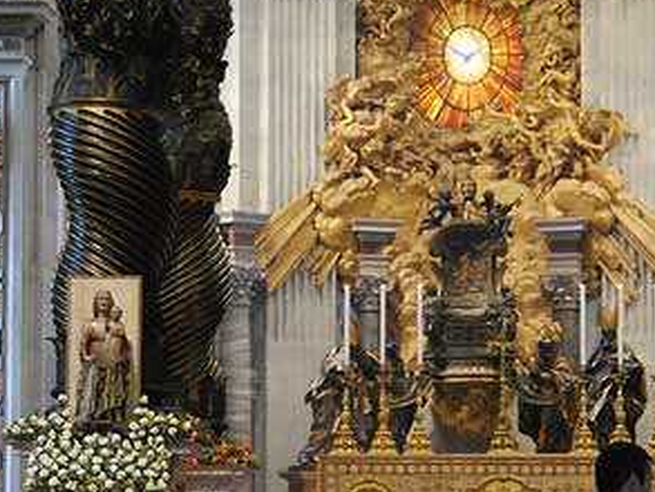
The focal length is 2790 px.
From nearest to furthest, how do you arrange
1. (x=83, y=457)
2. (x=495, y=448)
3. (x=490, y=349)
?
(x=83, y=457) < (x=495, y=448) < (x=490, y=349)

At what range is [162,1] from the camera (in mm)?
16225

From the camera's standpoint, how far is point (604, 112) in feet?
132

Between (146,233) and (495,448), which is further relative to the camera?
(495,448)

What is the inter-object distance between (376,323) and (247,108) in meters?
3.62

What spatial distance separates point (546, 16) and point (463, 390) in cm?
824

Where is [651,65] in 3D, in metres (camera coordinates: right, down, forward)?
(4.69, -2.61, 40.32)

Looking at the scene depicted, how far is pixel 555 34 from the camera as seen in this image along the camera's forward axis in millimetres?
41955

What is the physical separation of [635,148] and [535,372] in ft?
26.6

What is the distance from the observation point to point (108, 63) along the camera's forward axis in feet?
52.9

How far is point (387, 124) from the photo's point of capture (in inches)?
1606

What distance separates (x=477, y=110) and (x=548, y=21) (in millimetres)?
1740

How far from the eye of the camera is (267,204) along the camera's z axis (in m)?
40.0

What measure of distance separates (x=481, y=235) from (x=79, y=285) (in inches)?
845

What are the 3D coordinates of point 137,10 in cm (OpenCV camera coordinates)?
(-108, -135, 1606)

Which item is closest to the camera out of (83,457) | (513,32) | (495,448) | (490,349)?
(83,457)

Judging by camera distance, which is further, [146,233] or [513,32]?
[513,32]

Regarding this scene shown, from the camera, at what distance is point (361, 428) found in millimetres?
34859

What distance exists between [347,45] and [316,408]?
26.0ft

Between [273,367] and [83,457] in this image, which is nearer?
[83,457]

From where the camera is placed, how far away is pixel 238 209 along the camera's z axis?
130 feet

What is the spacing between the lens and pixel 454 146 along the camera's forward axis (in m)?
40.8

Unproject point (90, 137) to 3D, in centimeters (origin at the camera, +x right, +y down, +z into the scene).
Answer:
(-135, -62, 1601)
